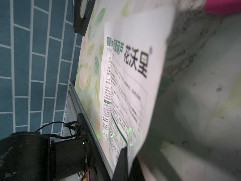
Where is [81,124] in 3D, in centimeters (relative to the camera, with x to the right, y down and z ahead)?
(-9.4, 7.8, 25.4)

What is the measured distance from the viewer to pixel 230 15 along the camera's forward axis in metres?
0.063

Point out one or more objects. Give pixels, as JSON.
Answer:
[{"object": "white printed seed packet", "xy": [132, 81]}]

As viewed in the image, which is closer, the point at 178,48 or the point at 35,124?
the point at 178,48

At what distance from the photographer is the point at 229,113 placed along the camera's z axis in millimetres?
59

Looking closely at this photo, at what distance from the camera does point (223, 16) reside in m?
0.066

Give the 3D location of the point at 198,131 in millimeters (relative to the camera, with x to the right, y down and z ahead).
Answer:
(57, 28, 71)

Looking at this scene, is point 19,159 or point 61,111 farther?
point 61,111

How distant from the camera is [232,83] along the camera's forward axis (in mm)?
59

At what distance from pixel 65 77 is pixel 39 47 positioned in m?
0.119

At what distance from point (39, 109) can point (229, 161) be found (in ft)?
1.780

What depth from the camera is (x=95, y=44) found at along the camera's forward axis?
0.247 m

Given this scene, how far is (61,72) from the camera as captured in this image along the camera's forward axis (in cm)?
41.7

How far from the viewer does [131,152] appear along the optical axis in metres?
0.075

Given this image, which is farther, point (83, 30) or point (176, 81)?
point (83, 30)

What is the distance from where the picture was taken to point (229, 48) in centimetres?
6.2

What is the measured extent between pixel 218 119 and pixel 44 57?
47.0 cm

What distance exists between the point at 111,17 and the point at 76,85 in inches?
9.66
